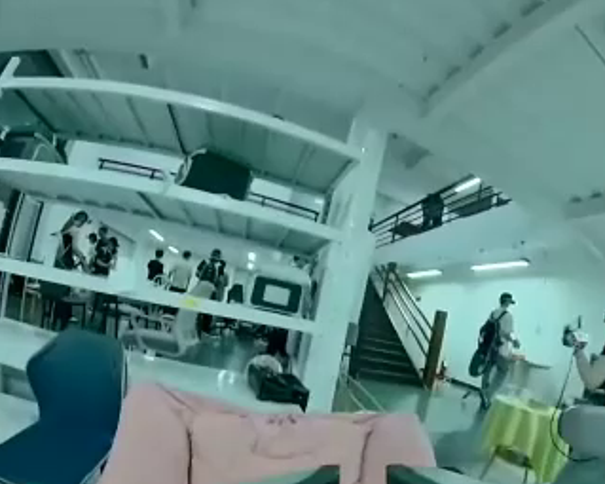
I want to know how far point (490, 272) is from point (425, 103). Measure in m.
about 3.039 m
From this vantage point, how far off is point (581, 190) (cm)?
about 211.9 cm
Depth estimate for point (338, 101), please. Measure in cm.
about 224.1 cm
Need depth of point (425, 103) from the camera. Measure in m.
about 2.083 m
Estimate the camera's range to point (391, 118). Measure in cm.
about 207.4 cm
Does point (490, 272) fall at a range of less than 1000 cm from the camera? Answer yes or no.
yes
